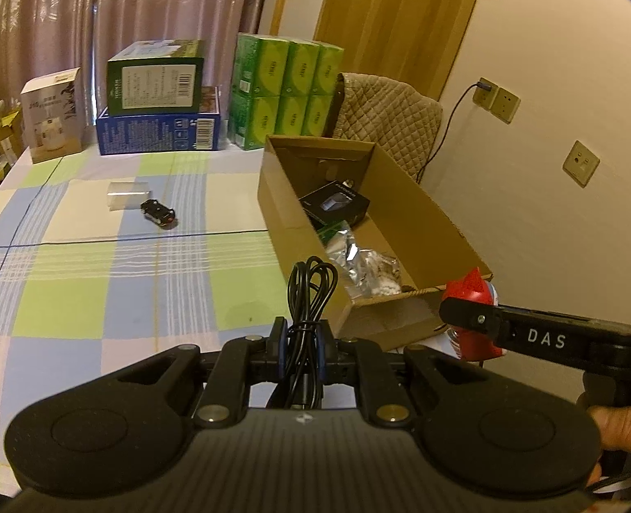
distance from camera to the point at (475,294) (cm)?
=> About 19.7 cm
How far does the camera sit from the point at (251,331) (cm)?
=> About 36.2 cm
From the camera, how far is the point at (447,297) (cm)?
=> About 21.3 cm
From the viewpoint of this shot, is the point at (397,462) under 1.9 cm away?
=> No
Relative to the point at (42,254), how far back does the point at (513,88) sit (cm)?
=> About 32.7 cm
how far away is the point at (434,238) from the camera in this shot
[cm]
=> About 44.3 cm
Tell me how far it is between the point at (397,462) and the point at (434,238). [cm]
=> About 43.5 cm
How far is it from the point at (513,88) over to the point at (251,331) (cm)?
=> About 91.7 cm
